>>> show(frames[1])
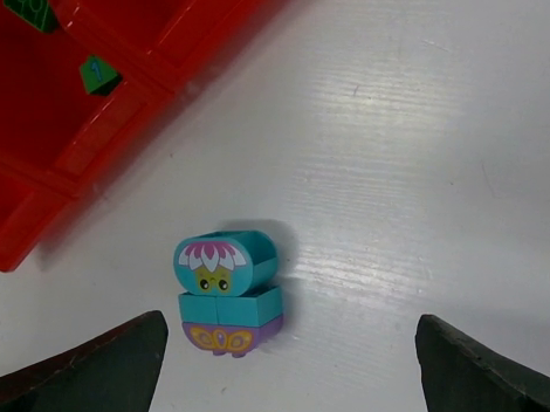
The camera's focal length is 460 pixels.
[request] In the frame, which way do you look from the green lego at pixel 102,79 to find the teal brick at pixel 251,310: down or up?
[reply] Down
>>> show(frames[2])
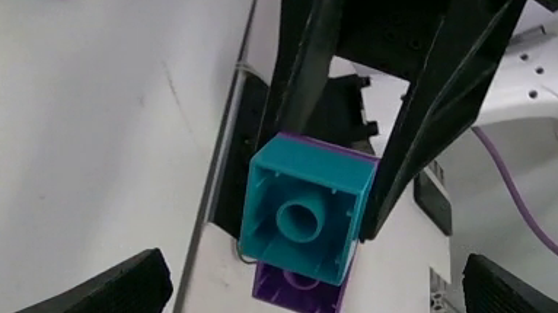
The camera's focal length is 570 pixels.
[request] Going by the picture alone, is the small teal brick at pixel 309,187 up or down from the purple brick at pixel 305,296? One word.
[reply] Up
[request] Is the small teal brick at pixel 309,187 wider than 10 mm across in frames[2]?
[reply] Yes
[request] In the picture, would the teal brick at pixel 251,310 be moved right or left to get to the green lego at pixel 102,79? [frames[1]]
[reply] Left
